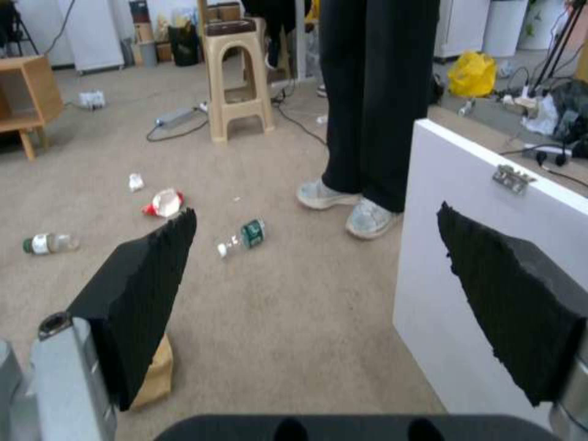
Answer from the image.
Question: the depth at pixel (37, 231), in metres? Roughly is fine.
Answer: 1.17 metres

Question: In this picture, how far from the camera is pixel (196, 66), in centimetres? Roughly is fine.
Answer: 372 centimetres

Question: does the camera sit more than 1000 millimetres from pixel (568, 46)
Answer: Yes

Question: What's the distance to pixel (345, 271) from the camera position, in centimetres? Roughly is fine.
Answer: 91 centimetres

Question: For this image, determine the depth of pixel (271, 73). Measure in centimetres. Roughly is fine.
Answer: 281 centimetres

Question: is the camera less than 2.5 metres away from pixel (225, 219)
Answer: Yes

